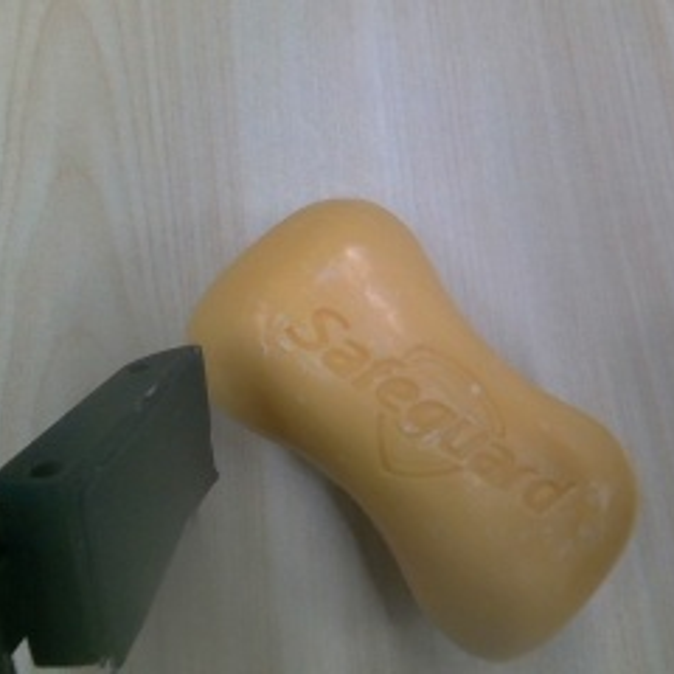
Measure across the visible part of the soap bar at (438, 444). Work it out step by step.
Real size ≈ 8.9 cm
Endpoints: (245, 251), (591, 596)
Size in pixels = sqrt((591 - 245)^2 + (596 - 251)^2) = 489 px
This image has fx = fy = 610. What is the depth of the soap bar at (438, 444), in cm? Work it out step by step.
Distance = focal length * real size / size in pixels = 610 * 8.9 / 489 = 11.1 cm
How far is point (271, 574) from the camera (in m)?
0.127
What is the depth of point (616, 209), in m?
0.156
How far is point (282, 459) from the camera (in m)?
0.131
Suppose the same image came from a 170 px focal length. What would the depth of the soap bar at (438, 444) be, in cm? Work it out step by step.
Distance = focal length * real size / size in pixels = 170 * 8.9 / 489 = 3.1 cm
